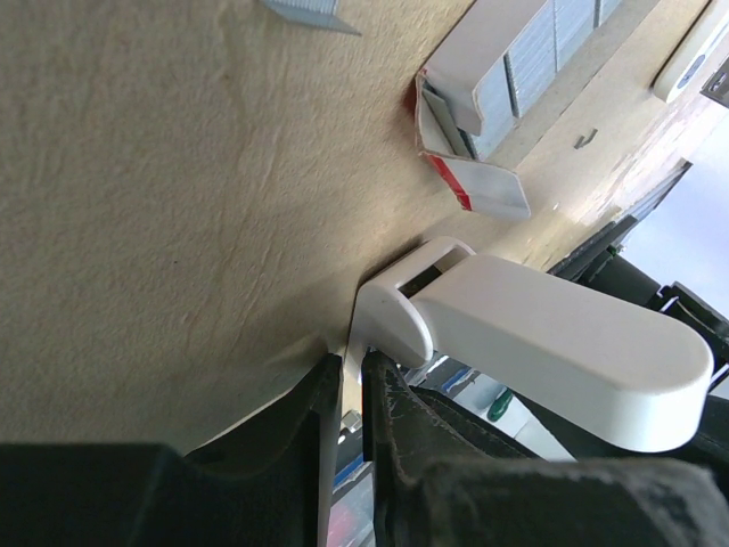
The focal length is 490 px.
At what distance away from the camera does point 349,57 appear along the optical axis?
0.070 meters

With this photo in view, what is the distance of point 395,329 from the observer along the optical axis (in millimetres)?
125

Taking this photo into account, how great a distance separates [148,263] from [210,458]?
3.0cm

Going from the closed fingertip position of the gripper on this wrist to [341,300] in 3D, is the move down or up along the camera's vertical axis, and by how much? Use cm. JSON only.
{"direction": "up", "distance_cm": 2.0}

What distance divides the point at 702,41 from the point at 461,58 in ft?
0.567

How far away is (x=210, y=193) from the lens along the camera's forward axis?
0.069m

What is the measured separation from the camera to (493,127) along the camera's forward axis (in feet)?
0.340

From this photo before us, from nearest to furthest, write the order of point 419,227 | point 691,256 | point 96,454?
point 96,454
point 419,227
point 691,256

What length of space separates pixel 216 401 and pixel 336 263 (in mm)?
43

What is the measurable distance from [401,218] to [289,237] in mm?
37

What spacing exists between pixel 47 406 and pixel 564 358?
0.284 ft

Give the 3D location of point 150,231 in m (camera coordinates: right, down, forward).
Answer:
(-0.028, -0.006, 0.066)

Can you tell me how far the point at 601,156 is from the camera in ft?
0.781

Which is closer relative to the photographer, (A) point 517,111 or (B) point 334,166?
(B) point 334,166

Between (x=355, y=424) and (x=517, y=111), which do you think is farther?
(x=355, y=424)

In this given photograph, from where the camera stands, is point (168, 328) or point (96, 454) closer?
point (96, 454)

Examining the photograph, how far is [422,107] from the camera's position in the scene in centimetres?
8.4

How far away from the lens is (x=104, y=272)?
65 mm

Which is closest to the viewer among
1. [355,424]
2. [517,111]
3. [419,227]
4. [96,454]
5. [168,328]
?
[96,454]

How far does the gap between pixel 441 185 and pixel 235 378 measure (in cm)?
6.8

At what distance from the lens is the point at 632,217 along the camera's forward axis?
525 mm

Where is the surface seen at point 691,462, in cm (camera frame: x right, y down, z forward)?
(7.5, 4.3, 10.8)

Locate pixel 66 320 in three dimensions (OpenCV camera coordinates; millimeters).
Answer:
(-39, 6, 66)

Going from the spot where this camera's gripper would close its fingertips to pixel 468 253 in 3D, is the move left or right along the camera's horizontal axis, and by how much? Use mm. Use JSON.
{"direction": "right", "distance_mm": 30}

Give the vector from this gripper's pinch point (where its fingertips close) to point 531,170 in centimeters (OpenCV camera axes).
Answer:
(6.0, -6.2, 1.9)

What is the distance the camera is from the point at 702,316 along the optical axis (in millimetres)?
394

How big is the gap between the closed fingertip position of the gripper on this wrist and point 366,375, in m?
0.024
